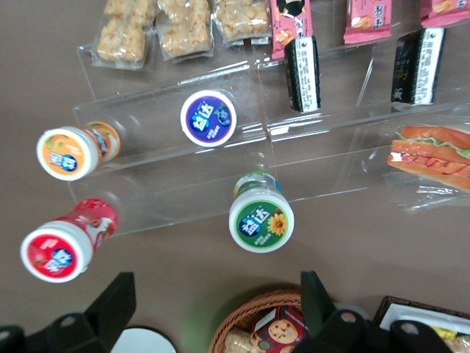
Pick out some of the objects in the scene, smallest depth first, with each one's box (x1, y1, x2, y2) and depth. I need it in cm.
1. white round object: [229, 187, 294, 253]; 23.7 cm
2. white round object: [20, 221, 93, 283]; 24.7 cm
3. packaged sandwich: [387, 125, 470, 193]; 25.5 cm
4. white round object: [180, 90, 237, 147]; 27.5 cm
5. black snack package: [285, 37, 320, 113]; 28.4 cm
6. black snack package: [391, 28, 445, 104]; 28.4 cm
7. white round object: [36, 126, 101, 181]; 28.8 cm
8. pink snack package: [344, 0, 392, 44]; 34.3 cm
9. pink snack package: [270, 0, 314, 60]; 34.5 cm
10. packaged sandwich: [214, 0, 271, 44]; 35.2 cm
11. packaged sandwich: [92, 0, 157, 70]; 36.2 cm
12. packaged sandwich: [156, 0, 214, 60]; 36.3 cm
13. clear plastic tray: [257, 21, 470, 140]; 42.4 cm
14. clear plastic tray: [74, 62, 267, 173]; 44.5 cm
15. red cookie box: [251, 305, 308, 353]; 44.5 cm
16. brown wicker basket: [209, 290, 301, 353]; 49.5 cm

